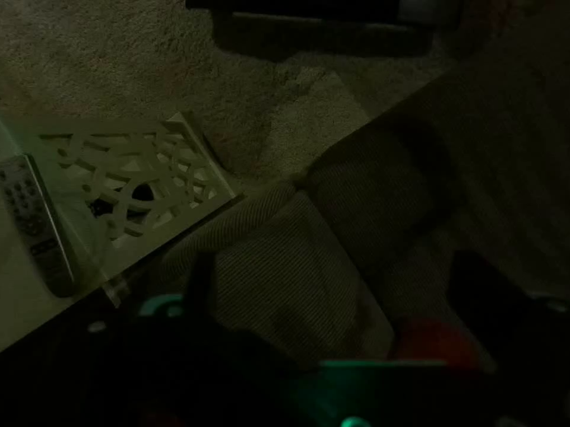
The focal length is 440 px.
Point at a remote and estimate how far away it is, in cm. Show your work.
Position in the image: (20, 182)
Endpoints: (9, 158), (66, 296)
Apparent size = sqrt((66 - 9)**2 + (296 - 158)**2) = 149 px
True size ~ 16.4 cm
Depth = focal length * true size / apparent size = 440 * 16.4 / 149 = 48.4 cm
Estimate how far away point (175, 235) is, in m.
0.733
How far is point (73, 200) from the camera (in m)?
0.523
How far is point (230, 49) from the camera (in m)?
1.138
